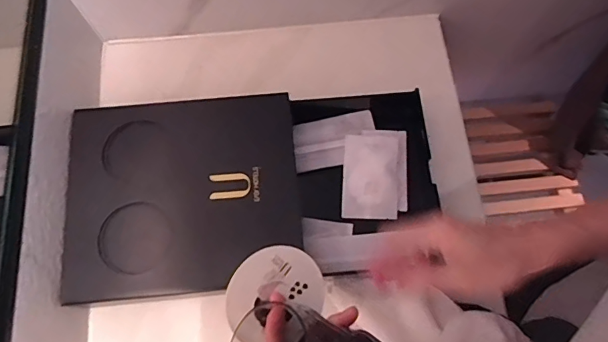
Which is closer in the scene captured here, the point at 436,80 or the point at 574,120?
the point at 436,80

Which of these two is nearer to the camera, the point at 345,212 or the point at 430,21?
the point at 345,212

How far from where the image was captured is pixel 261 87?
0.666 meters

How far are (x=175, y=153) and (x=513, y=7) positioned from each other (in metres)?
0.552

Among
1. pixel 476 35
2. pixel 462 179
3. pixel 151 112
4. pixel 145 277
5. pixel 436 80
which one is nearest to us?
pixel 145 277

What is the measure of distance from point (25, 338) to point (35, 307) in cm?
3.3

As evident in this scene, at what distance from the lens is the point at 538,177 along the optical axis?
0.913 metres

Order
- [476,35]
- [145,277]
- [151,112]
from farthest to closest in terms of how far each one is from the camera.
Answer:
[476,35] > [151,112] > [145,277]

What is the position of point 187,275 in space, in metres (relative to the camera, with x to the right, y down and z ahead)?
(-0.129, 0.116, 0.484)

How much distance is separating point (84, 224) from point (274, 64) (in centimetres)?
34.9

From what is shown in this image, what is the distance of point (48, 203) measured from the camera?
18.30 inches

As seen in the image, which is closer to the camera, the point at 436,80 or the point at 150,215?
the point at 150,215

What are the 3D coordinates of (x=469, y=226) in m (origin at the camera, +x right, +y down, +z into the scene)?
(0.136, 0.046, 0.359)

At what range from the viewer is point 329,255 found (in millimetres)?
525

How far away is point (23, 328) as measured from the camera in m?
0.405

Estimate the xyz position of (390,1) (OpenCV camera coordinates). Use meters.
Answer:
(0.126, -0.247, 0.640)

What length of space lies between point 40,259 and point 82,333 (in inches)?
4.76

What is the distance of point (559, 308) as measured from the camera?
498 millimetres

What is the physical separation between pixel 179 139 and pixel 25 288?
0.709ft

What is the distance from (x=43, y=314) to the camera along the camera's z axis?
0.442 m

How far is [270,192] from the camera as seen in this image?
0.530 m

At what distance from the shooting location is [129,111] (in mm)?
528

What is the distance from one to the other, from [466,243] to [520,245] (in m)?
0.041
